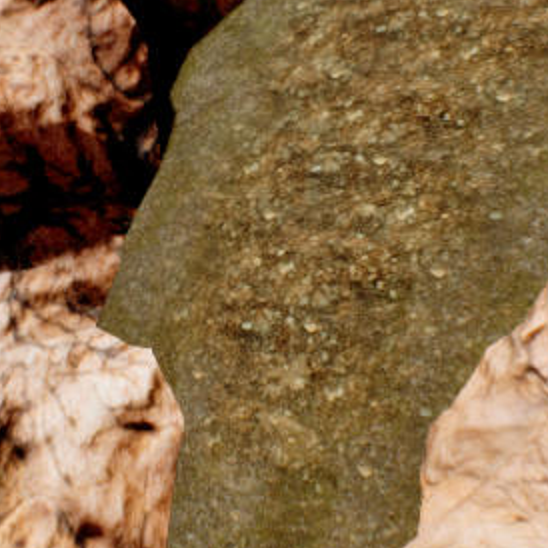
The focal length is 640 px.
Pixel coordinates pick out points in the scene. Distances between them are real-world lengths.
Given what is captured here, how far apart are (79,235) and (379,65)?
6713 mm

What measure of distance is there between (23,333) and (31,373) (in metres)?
0.83

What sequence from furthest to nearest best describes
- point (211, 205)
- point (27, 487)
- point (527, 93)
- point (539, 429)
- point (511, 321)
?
1. point (211, 205)
2. point (27, 487)
3. point (527, 93)
4. point (511, 321)
5. point (539, 429)

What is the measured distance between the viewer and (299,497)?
33.2ft

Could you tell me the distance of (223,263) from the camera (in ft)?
38.3

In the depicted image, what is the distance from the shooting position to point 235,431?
10778mm

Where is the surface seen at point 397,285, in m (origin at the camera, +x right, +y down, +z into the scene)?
(1.84, 0.09, 10.25)

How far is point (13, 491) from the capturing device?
11.2m

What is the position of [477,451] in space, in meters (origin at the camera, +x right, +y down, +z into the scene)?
(2.45, 2.09, 8.77)

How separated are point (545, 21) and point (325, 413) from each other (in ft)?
23.3

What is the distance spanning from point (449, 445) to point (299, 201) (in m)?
4.51

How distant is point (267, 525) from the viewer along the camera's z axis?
403 inches

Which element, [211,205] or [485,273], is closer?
[485,273]

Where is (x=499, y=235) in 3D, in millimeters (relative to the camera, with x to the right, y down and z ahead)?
(3231, -648, 9764)

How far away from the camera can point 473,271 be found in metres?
9.80

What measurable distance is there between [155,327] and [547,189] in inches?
271

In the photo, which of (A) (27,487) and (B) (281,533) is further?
(A) (27,487)

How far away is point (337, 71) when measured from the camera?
11.9m

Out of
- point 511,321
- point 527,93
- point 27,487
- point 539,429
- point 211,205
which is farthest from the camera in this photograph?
point 211,205

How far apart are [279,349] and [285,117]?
14.3ft

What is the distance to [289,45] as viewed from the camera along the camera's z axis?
12.6 meters

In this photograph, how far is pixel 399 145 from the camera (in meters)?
10.8

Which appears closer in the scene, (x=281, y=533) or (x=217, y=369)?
(x=281, y=533)
